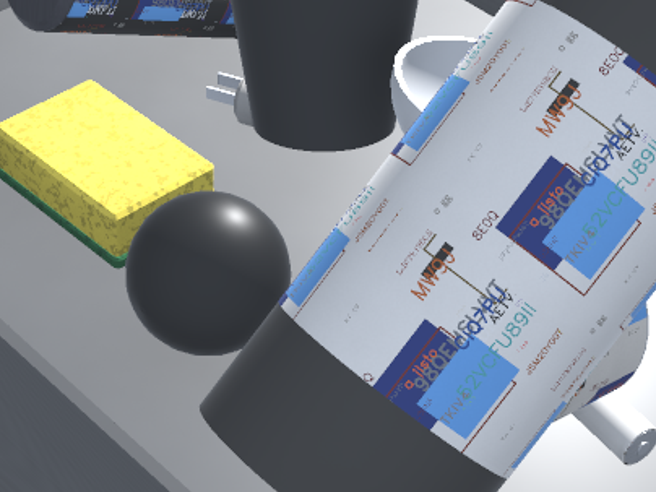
### Which sits closer to the camera, the cup at 323,12 or the point at 411,489, in this frame?
The point at 411,489 is nearer.

### the depth at the point at 369,163? Round it.
It's about 0.79 m away.

### Checking: how far is the point at 466,320 from my camera right now? Round it.
Close to 0.47 m.

### Looking at this photo, what's the depth of the sponge at 96,166? Round it.
Its depth is about 0.73 m.

### What is the depth value of the point at 643,197? Round it.
Around 0.47 m.

